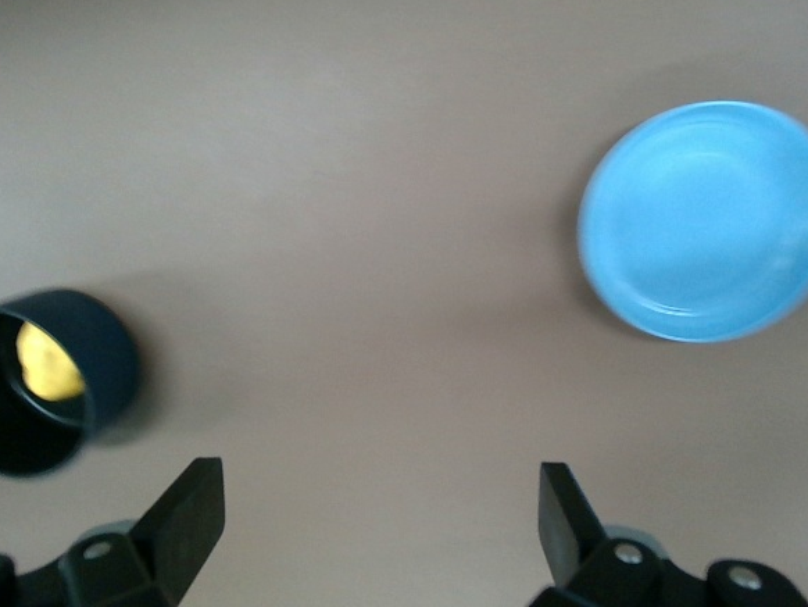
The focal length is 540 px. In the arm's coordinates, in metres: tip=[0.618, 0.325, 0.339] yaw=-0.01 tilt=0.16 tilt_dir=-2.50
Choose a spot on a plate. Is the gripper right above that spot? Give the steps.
Plate: at (712, 211)
Spot straight below the gripper: (452, 262)
Gap right in the picture ≈ 0.220 m
Gap up in the picture ≈ 0.048 m
Picture right, in the arm's axes = (cos(yaw), sin(yaw)) = (cos(-0.01), sin(-0.01)) = (1.000, -0.010)
Picture up, in the arm's axes = (-sin(yaw), cos(yaw)) = (0.010, 1.000)
Move = gap right × picture right + gap up × picture up = 0.220 × (1.000, -0.010) + 0.048 × (0.010, 1.000) = (0.220, 0.046) m
Goal = tip + move = (0.618, 0.325) + (0.220, 0.046) = (0.838, 0.371) m
Length of the move = √(0.220² + 0.046²) = 0.225 m
Lined up (within 0.02 m)? 0.225 ≥ 0.02, so no
